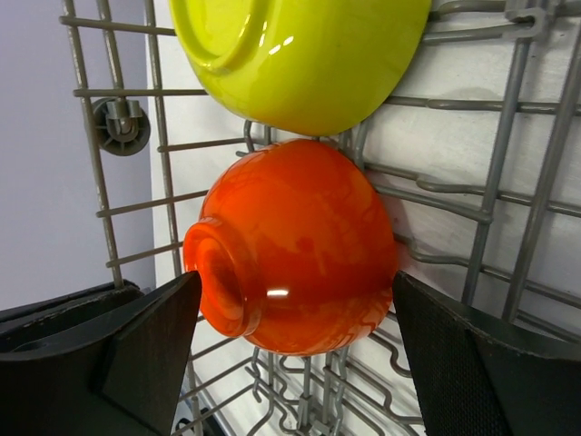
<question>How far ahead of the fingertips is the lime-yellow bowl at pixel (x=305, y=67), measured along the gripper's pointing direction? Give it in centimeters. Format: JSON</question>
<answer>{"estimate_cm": 2.5}</answer>
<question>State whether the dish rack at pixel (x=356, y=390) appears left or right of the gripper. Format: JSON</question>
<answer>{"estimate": "right"}</answer>
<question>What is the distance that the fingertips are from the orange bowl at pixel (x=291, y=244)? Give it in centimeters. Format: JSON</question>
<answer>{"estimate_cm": 2.4}</answer>
